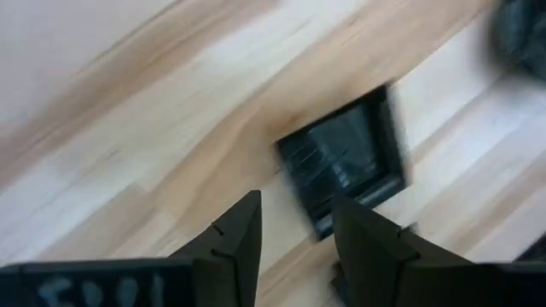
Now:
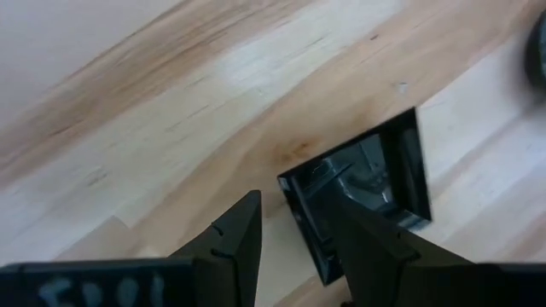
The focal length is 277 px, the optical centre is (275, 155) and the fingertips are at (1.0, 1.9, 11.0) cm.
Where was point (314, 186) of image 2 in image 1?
[304, 153]
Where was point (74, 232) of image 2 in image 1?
[96, 200]
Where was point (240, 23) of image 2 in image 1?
[228, 15]
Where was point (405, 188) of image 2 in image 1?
[387, 154]
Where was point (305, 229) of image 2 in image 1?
[297, 192]
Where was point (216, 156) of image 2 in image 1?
[216, 131]
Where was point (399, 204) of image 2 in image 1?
[381, 168]
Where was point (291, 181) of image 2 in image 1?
[283, 148]
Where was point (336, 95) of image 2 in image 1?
[320, 73]
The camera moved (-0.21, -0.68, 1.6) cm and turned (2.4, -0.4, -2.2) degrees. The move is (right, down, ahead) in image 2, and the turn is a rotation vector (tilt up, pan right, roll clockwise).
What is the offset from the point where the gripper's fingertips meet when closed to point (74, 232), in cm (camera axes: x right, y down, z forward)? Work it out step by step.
In image 1: (96, 200)
Lens distortion: small
Without the rotation = (96, 200) rotated by (-2.4, 0.4, 2.2) degrees = (96, 205)
Shift in y = 205 - 232 = -27 px
Pixels from centre = 205 - 155 = 50 px
Depth = (focal length × move down - pixels from centre × move ahead) / shift = (277 × (-0.68) - 50 × 1.6) / (-27) = (-188.36 - 80) / (-27) = -268.36 / (-27) = 9.9 cm
Right of the camera = (x - centre x) × depth / focal length = (74 - 275) × 9.9 / 277 = -7.2 cm
Down from the camera = (y - centre y) × depth / focal length = (232 - 155) × 9.9 / 277 = 2.8 cm
Offset = (right, down, depth) - fingertips = (-7.2, 2.8, 9.9) - (1.0, 1.9, 11.0) = (-8.2, 0.9, -1.1) cm
Between the fingers? no
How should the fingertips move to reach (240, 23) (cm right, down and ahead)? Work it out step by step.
In image 1: (228, 15)
Lens distortion: small
Without the rotation = (228, 15) rotated by (-2.4, 0.4, 2.2) degrees = (236, 28)
Shift in y = 28 - 23 = 5 px, too small to triangulate
Depth ≈ 9.2 cm
Right of the camera = (x - centre x) × depth / focal length = (240 - 275) × 9.2 / 277 = -1.2 cm
Down from the camera = (y - centre y) × depth / focal length = (23 - 155) × 9.2 / 277 = -4.4 cm
Offset = (right, down, depth) - fingertips = (-1.2, -4.4, 9.2) - (1.0, 1.9, 11.0) = (-2.2, -6.3, -1.8) cm
Between the fingers? no
